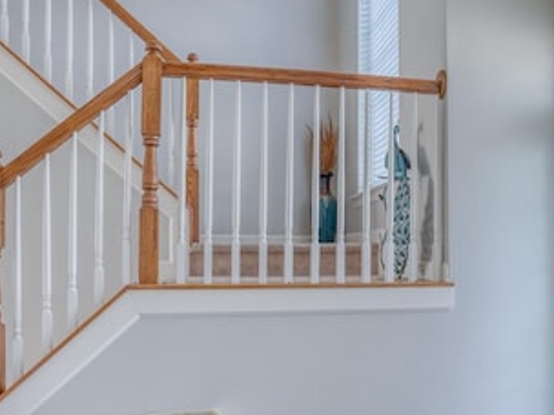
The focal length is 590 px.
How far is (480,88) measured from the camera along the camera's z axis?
2670mm

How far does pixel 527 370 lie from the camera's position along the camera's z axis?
8.42 feet

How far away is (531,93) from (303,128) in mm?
2104

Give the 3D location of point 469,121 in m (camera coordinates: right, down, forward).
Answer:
(0.88, -0.39, 2.64)

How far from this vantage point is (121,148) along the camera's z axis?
3208mm

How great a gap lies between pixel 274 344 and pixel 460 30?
1646 millimetres

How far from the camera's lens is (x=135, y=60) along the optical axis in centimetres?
436

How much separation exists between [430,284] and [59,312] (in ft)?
6.31

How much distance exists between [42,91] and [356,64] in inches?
81.7

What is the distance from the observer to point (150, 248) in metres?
2.42

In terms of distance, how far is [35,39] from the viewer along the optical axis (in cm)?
441

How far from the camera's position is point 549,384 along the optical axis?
2.57m

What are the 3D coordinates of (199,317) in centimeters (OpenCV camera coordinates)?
(-30, 45, 245)

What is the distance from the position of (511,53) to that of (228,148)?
7.63 ft

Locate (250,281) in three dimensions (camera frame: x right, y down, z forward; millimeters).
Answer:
(-102, 315, 2524)

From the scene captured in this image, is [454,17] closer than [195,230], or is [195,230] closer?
[454,17]

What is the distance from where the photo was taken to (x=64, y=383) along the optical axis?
2.37 metres

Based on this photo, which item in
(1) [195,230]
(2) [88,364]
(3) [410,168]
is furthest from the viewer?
(1) [195,230]

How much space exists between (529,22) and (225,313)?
1935 mm

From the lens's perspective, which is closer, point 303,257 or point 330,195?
point 303,257

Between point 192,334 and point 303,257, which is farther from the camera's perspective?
point 303,257

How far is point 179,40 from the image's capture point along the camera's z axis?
182 inches

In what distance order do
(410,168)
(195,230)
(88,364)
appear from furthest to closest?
(195,230), (410,168), (88,364)
